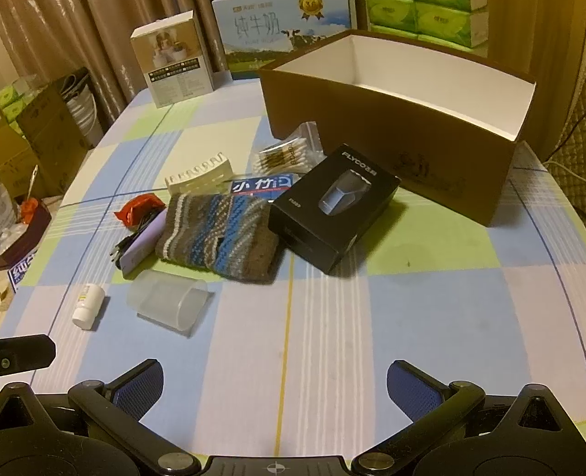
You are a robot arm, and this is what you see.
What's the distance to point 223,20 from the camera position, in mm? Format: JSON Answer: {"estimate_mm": 610}
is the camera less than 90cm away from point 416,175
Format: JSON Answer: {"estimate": true}
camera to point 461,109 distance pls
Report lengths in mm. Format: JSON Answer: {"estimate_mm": 514}
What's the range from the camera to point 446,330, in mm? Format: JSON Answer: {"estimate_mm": 278}
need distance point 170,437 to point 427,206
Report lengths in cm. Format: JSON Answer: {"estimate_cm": 36.7}
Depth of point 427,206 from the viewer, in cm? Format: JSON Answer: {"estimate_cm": 38.9}
